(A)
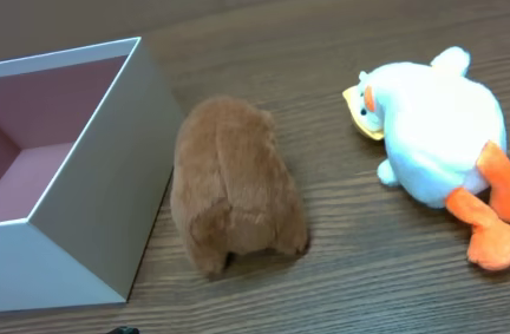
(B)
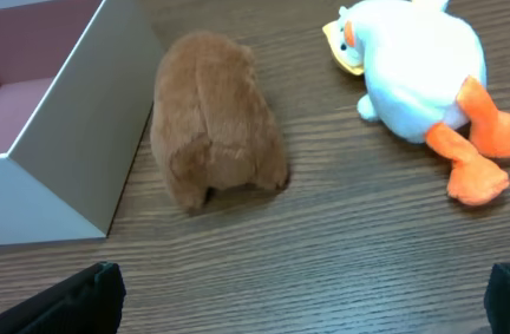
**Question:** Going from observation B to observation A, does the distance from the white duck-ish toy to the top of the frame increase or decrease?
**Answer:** increase

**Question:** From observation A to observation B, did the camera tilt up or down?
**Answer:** down

